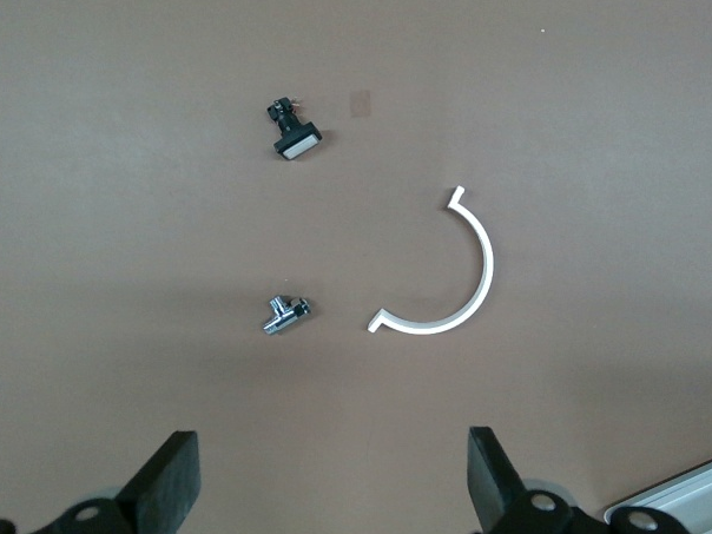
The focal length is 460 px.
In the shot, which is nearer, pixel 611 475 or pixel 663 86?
pixel 663 86

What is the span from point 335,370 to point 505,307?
21.7 cm

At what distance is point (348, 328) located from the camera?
1.809 ft

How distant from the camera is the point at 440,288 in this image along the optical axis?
1.757 ft

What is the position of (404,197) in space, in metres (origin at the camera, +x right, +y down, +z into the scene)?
(0.057, -0.080, 0.528)

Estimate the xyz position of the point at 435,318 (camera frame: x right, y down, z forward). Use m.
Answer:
(0.094, 0.061, 0.540)

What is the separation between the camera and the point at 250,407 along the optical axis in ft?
1.89

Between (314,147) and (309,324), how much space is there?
8.26 inches

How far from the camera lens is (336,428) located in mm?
567

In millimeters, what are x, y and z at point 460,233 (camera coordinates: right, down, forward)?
(121, -38, 526)

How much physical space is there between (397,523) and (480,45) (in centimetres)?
58.3

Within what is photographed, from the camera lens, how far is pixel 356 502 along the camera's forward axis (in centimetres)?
57.6

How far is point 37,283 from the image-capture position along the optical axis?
58.4cm

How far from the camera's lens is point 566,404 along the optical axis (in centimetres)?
53.6

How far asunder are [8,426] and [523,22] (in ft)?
2.66

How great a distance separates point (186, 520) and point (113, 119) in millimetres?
518

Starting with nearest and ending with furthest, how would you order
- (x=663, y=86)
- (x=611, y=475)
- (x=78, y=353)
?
1. (x=663, y=86)
2. (x=611, y=475)
3. (x=78, y=353)

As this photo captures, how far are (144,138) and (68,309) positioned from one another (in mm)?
239

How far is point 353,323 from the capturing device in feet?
1.81

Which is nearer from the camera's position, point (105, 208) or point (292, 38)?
point (292, 38)

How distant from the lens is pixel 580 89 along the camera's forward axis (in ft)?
1.63

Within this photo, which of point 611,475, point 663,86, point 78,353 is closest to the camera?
point 663,86

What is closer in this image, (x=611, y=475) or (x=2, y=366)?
(x=611, y=475)
